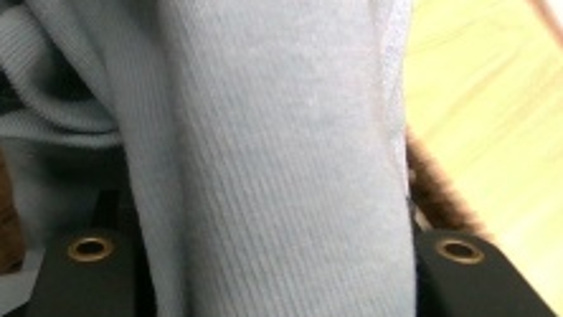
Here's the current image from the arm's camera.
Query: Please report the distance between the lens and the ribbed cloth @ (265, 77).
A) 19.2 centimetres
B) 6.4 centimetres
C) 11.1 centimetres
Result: B)
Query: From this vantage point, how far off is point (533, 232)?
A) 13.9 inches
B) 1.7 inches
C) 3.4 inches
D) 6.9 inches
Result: A)
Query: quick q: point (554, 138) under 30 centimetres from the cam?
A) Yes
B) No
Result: B)
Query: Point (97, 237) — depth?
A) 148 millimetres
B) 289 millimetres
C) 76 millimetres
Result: C)
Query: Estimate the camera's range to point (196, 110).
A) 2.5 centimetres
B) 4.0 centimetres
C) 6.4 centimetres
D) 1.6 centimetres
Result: C)
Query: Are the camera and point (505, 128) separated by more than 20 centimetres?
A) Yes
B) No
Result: A)
